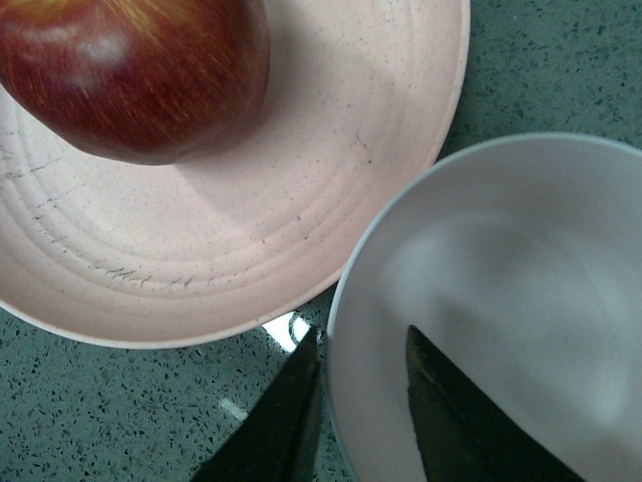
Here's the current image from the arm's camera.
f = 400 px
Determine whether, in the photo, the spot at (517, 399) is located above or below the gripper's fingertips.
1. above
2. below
2
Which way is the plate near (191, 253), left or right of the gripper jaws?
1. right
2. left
2
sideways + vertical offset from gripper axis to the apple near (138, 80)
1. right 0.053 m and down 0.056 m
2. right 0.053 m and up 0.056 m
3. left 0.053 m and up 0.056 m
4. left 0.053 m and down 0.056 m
3
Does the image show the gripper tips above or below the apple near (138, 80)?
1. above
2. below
2
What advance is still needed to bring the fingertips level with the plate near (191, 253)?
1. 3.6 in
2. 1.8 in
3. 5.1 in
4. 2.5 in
4
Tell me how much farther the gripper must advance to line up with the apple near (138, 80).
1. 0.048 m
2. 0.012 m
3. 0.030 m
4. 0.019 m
3
